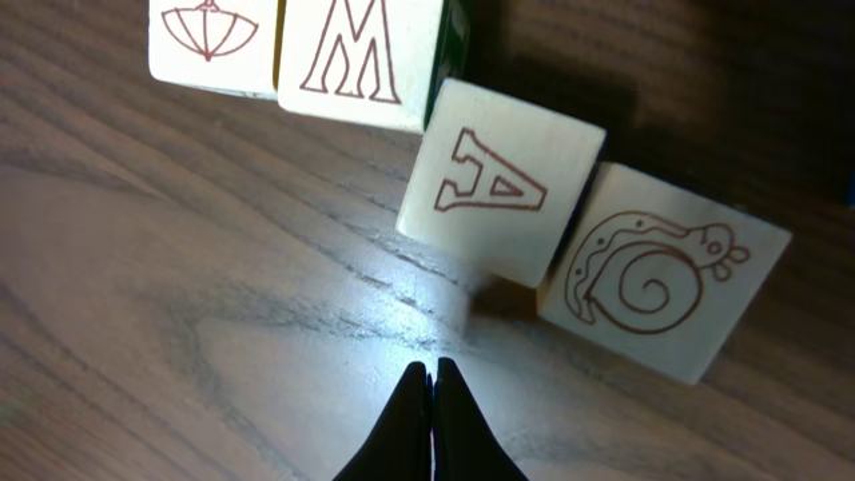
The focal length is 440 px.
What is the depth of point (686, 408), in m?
0.104
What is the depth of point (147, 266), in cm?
13.9
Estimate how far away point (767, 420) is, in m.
0.100
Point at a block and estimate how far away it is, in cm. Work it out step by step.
Position in the image: (669, 258)
Edge pixels: (573, 232), (743, 312)
Size in the image = sqrt((743 - 573)^2 + (312 - 232)^2) = 188 px
Real size: about 3.0 cm
Distance from the camera = focal length * real size / size in the image = 440 * 3.0 / 188 = 7.0 cm
